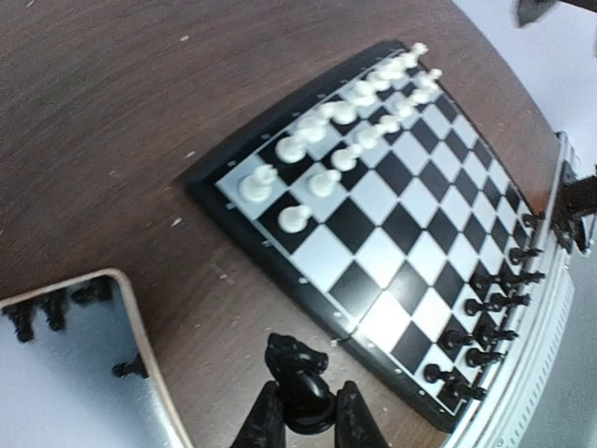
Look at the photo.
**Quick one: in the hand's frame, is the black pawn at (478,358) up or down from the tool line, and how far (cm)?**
You'd move 9.9 centimeters down.

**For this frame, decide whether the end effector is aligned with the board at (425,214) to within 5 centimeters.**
Nope

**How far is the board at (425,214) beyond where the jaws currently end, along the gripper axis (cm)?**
16.5 centimeters ahead.

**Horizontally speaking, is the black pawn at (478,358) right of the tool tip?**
Yep

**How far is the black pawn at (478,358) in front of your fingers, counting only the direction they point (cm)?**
9.7 centimeters or so.

